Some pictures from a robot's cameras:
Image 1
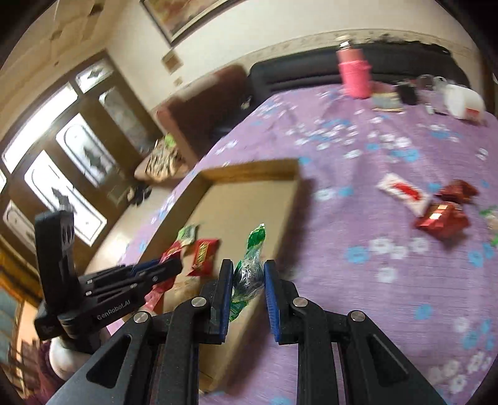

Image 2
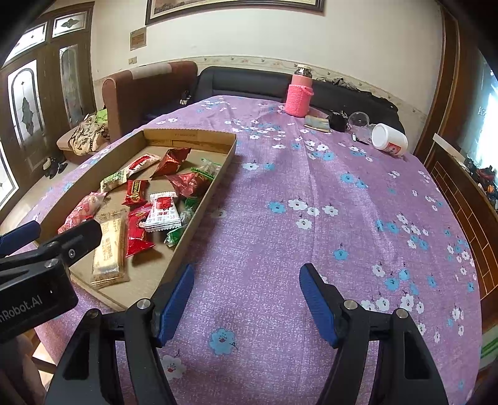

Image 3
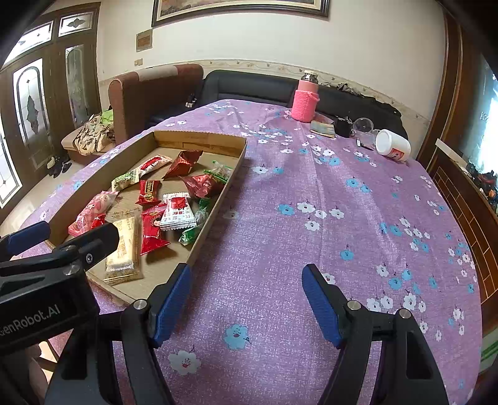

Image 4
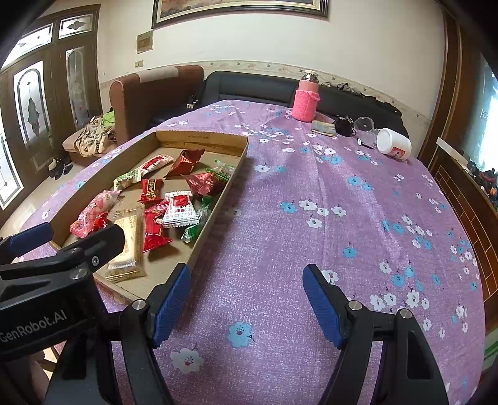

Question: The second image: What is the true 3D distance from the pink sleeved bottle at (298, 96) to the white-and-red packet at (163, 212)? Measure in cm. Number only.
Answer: 55.8

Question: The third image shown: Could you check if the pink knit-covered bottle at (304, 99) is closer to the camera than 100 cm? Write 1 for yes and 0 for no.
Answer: 1

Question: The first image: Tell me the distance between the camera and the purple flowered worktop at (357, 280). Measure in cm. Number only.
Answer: 16.1

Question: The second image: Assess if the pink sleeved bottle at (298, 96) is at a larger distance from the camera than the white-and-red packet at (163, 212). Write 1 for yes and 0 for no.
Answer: 1

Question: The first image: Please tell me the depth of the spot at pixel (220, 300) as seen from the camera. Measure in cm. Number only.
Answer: 8.1

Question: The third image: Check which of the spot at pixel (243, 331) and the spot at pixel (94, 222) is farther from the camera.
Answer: spot at pixel (94, 222)

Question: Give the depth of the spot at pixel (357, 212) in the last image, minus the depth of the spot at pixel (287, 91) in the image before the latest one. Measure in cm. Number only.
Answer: -101.2

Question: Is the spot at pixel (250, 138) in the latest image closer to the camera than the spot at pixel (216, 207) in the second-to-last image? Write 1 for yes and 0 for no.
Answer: 0

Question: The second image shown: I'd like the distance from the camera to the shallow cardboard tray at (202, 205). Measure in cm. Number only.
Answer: 19.9

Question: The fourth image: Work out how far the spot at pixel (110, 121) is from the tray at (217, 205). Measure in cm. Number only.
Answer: 225.8

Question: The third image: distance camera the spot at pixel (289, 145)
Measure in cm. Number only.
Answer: 40.2

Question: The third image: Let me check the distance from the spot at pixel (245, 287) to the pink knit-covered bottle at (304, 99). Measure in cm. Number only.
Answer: 59.5

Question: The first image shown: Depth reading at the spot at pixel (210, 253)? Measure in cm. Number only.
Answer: 24.9

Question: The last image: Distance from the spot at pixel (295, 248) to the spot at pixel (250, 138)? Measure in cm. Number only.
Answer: 29.2

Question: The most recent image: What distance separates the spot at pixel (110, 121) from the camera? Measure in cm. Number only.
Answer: 155.5

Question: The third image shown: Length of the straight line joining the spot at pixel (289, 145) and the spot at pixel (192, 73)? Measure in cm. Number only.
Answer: 166.1

